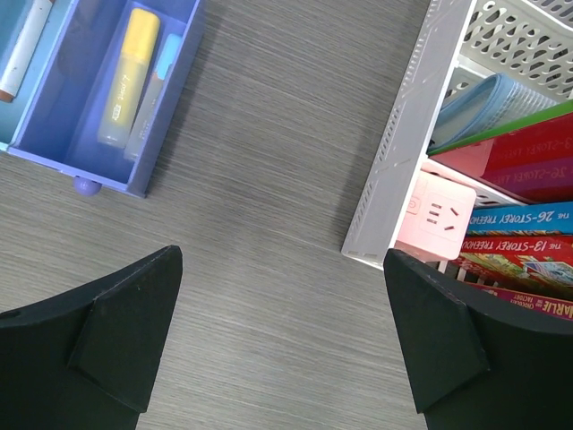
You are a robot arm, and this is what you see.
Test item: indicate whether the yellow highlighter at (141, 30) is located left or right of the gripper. Left, I think.
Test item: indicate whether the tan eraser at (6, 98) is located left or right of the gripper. Left, I think.
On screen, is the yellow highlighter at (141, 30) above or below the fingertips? The yellow highlighter at (141, 30) appears above the fingertips in the photo.
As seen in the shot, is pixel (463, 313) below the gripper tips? Yes.
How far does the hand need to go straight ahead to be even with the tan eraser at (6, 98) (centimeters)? It's 16.9 cm.
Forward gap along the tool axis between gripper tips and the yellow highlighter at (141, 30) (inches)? It's 8.7 in.
